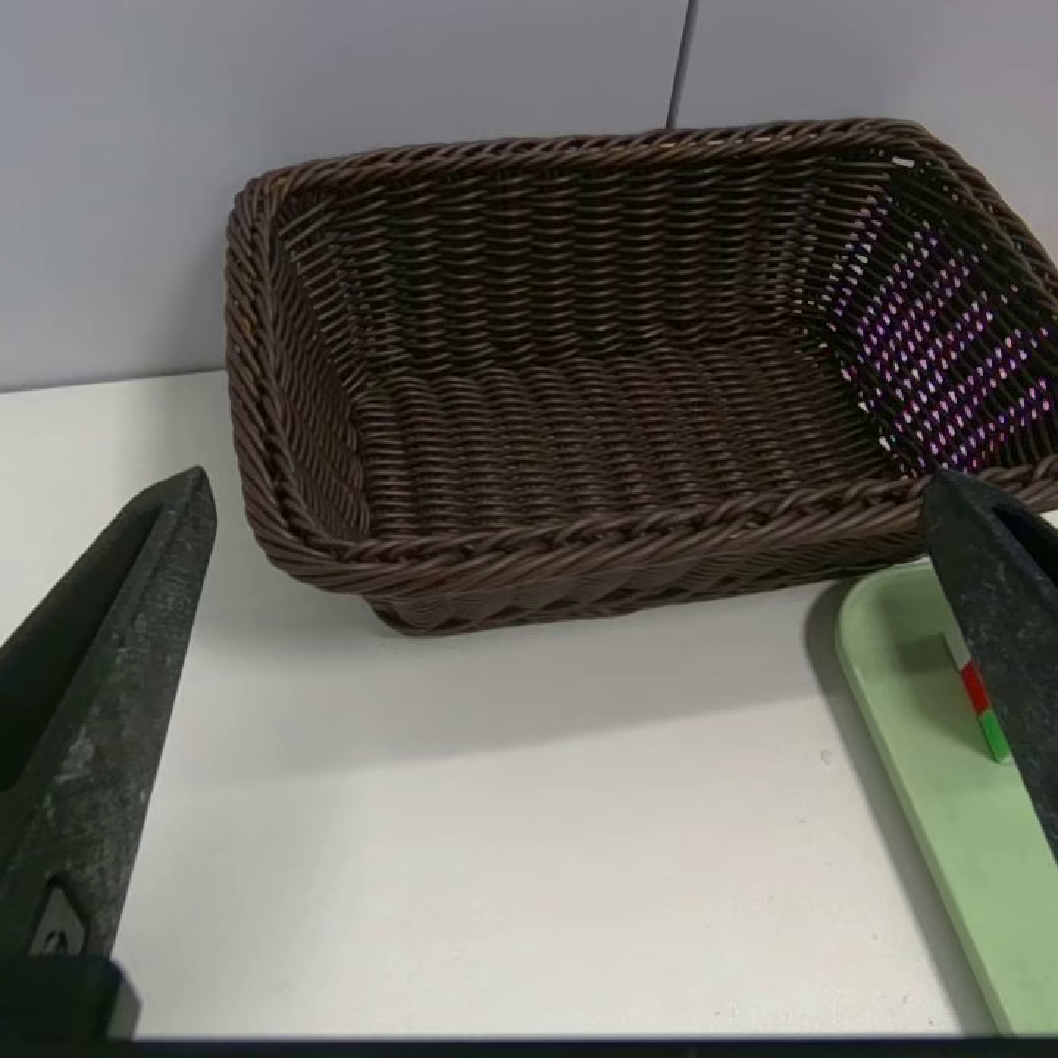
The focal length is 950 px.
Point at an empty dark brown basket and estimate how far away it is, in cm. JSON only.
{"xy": [638, 369], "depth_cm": 44.3}
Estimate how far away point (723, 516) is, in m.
0.283
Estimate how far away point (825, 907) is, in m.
0.311
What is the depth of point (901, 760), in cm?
32.8
